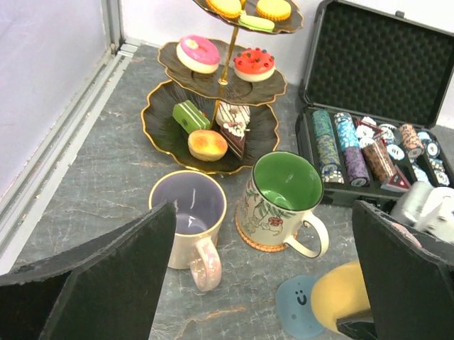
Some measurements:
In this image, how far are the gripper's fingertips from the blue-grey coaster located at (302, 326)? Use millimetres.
336 millimetres
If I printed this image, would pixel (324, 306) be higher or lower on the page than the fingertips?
lower
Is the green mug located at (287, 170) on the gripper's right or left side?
right
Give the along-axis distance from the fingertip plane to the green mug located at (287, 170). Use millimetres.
217 millimetres
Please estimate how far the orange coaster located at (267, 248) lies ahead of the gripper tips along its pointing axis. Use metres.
0.126 metres
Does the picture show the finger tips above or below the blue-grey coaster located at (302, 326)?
above
